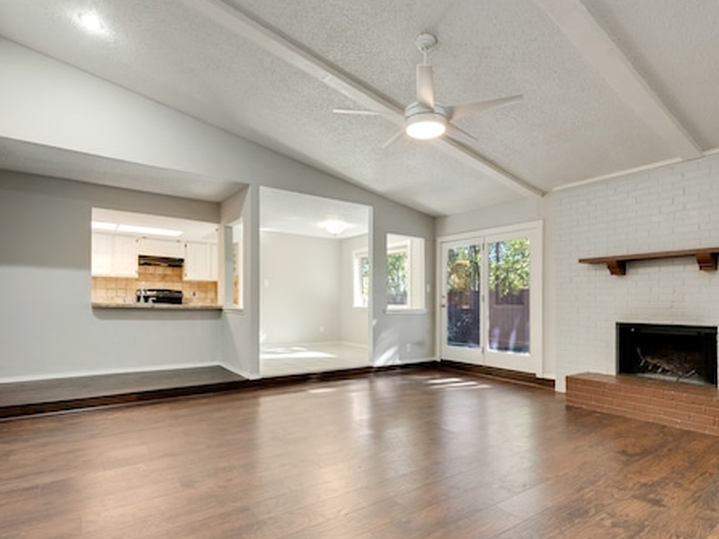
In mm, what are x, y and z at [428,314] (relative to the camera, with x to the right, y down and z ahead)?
(1193, 785, 7032)

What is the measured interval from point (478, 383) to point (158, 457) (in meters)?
4.02

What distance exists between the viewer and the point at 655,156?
4235mm

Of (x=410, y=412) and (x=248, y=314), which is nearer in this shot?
(x=410, y=412)

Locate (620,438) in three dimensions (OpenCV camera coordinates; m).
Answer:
(2.15, 1.39, 3.26)

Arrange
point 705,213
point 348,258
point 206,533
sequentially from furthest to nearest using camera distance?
point 348,258
point 705,213
point 206,533

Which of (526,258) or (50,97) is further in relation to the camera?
(526,258)

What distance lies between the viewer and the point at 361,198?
254 inches

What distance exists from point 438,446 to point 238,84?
12.6 ft

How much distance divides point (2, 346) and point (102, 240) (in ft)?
10.9

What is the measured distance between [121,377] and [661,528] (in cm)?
557

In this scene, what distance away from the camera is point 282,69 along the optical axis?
403cm

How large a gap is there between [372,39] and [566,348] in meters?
4.06

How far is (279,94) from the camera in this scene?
4382 mm

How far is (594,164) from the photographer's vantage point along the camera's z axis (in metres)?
4.61

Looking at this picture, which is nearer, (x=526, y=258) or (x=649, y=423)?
(x=649, y=423)

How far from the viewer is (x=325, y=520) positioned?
6.70 ft

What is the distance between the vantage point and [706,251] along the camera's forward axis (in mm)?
3706

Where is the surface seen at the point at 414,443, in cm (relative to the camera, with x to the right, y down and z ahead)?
(43, 136, 317)

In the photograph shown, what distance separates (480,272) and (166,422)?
4.63 meters

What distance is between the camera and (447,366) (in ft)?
22.4

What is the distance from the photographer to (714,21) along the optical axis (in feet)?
8.53

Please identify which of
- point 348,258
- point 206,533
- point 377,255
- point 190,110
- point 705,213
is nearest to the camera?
point 206,533
